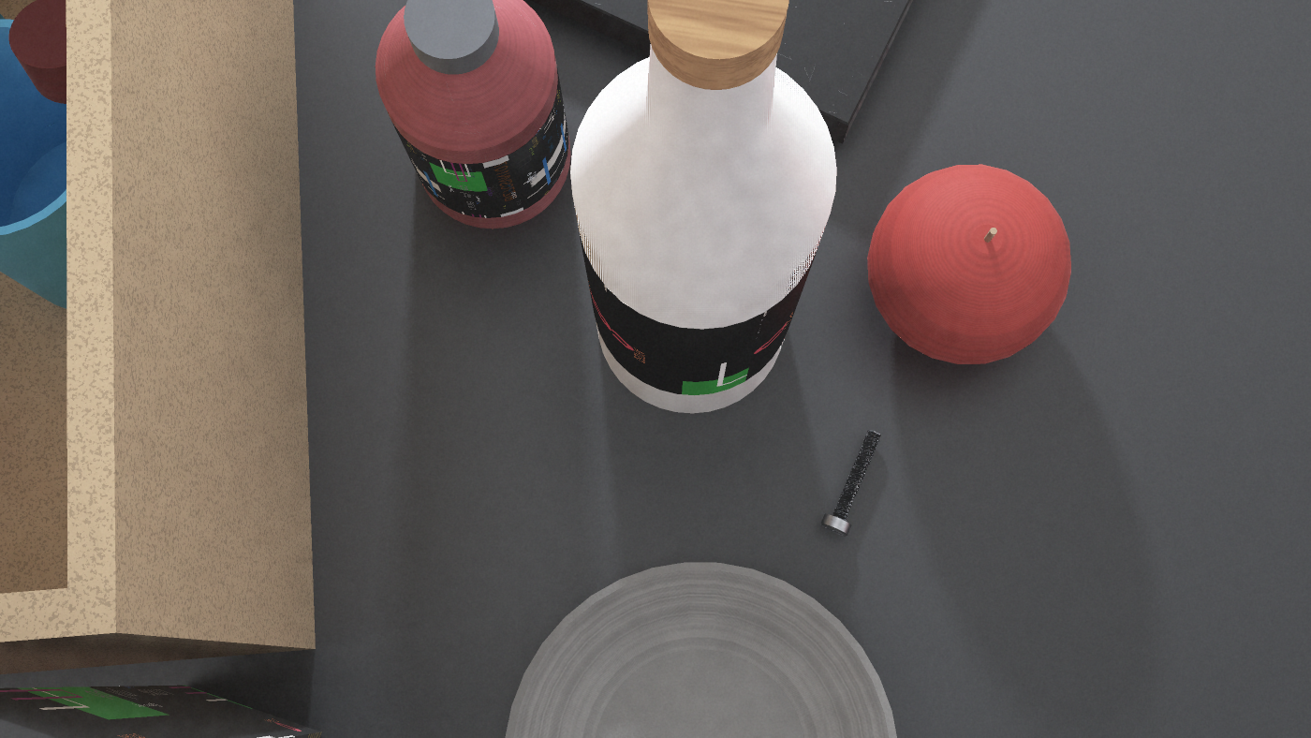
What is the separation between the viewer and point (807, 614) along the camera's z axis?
57.0 cm

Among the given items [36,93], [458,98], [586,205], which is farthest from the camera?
[36,93]

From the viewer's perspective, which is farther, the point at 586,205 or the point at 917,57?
the point at 917,57

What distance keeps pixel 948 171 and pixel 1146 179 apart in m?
0.109

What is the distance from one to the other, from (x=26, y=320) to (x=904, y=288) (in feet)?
1.148

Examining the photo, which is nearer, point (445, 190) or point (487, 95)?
point (487, 95)

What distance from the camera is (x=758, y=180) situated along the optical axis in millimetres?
391

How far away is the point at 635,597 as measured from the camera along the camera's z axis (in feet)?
1.879

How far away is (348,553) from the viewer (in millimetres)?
597

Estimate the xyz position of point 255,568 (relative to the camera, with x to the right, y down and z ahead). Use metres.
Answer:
(-0.134, 0.067, 0.510)

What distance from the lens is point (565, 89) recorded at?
63.5cm

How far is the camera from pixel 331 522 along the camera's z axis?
0.599 m

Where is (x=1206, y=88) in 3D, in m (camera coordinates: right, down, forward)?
(0.230, -0.117, 0.634)

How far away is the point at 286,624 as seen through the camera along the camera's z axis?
1.792 ft

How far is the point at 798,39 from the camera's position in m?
0.615

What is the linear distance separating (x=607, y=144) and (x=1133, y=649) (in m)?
0.317

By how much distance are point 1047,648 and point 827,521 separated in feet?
0.323
